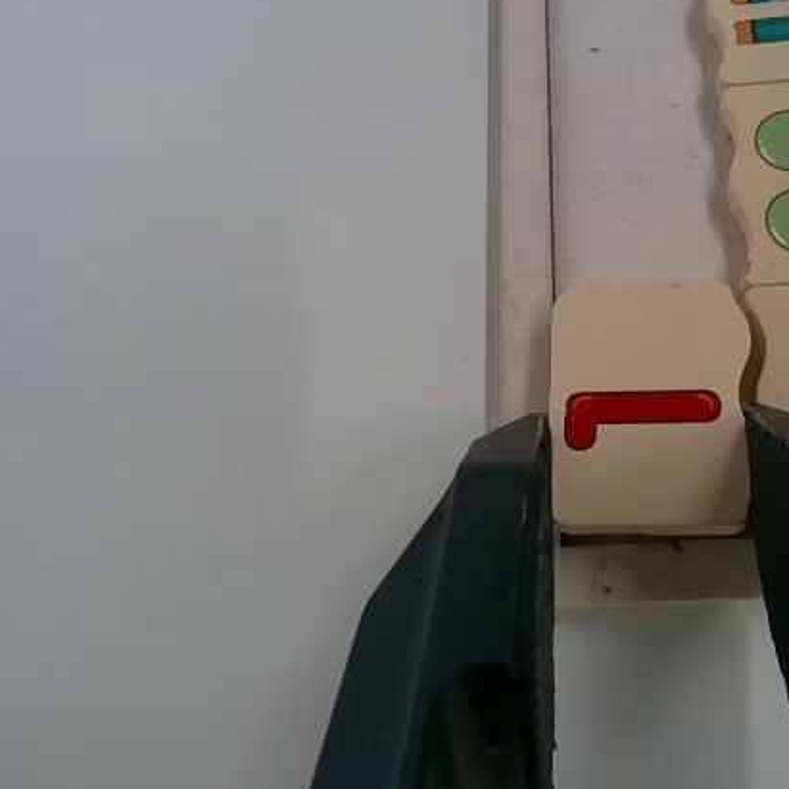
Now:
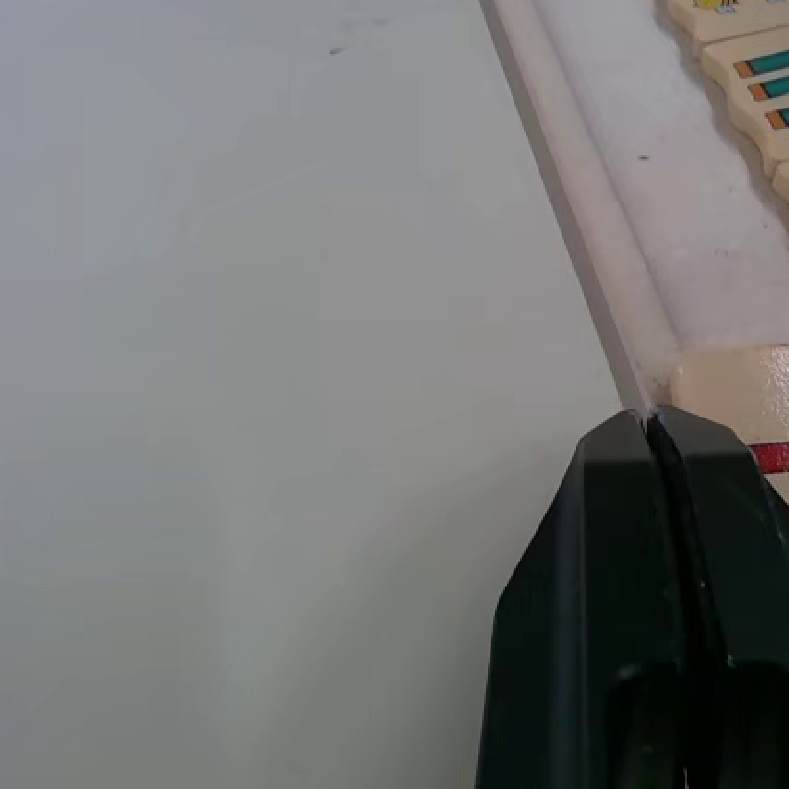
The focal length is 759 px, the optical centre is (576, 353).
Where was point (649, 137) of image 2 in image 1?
[610, 25]
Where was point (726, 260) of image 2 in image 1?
[637, 187]
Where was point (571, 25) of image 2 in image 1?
out of view
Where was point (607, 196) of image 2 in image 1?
[542, 88]
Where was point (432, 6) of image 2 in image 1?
out of view
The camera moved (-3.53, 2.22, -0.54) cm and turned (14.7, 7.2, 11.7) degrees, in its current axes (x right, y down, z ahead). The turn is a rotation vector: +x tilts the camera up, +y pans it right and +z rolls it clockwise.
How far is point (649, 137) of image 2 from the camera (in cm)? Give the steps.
In image 1: (610, 25)
Lens distortion: small
With the camera's turn undone = (610, 25) rotated by (-14.7, -7.2, -11.7) degrees = (472, 244)
Disparity in x = 472 - 649 = -177 px
Pixels from centre = 472 - 576 = -104 px
Depth = (focal length * move right - pixels from centre * move ahead) / disparity = (759 * (-3.53) - (-104) * (-0.54)) / (-177) = (-2679.27 - 56.16) / (-177) = -2735.43 / (-177) = 15.5 cm
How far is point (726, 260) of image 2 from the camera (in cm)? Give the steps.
In image 1: (637, 187)
Lens distortion: small
With the camera's turn undone = (637, 187) rotated by (-14.7, -7.2, -11.7) degrees = (527, 384)
Disparity in x = 527 - 726 = -199 px
Pixels from centre = 527 - 576 = -49 px
Depth = (focal length * move right - pixels from centre * move ahead) / disparity = (759 * (-3.53) - (-49) * (-0.54)) / (-199) = (-2679.27 - 26.46) / (-199) = -2705.73 / (-199) = 13.6 cm
